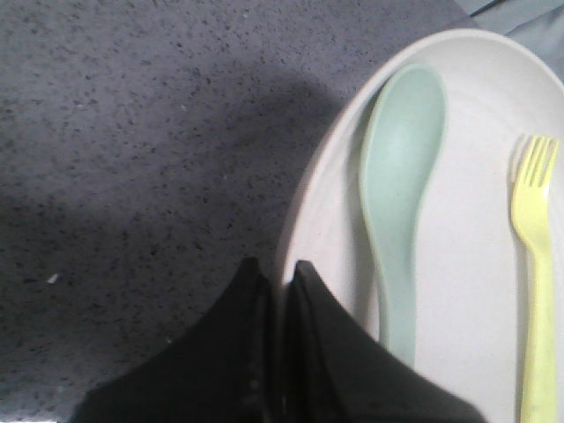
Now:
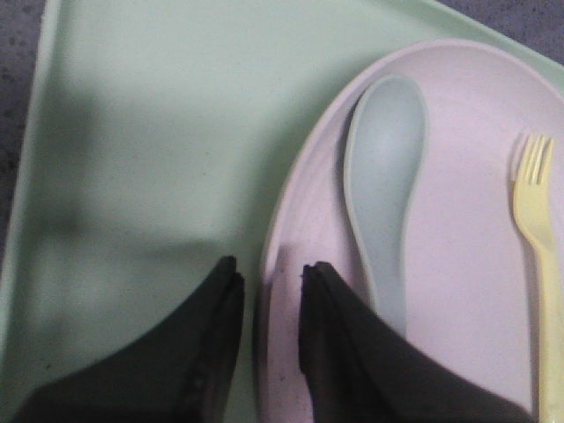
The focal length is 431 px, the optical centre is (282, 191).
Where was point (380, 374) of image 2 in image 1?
on the gripper
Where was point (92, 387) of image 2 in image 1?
on the gripper
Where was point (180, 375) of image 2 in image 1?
on the gripper
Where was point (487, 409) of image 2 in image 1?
on the gripper
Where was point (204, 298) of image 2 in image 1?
on the gripper
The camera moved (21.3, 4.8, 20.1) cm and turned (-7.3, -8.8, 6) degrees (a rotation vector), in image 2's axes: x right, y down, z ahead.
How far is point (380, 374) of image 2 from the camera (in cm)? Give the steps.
Same point in image 1: it moves with the camera, so can't triangulate
Depth by eye ~ 7.0 cm
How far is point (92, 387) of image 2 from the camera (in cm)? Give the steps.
Same point in image 1: it moves with the camera, so can't triangulate
Depth by eye ~ 6.2 cm
